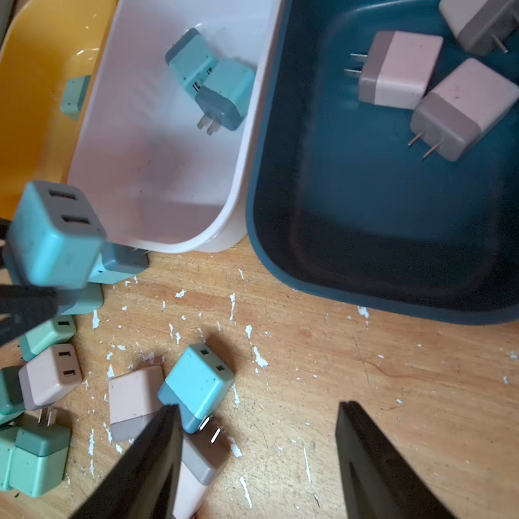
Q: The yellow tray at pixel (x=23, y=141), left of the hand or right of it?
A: left
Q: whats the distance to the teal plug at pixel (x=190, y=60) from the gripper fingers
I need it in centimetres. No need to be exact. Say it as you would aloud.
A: twenty-nine centimetres
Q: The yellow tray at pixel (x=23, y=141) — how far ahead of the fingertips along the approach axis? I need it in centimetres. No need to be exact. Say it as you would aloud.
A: thirty-one centimetres
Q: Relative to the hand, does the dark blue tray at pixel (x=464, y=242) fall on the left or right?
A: right
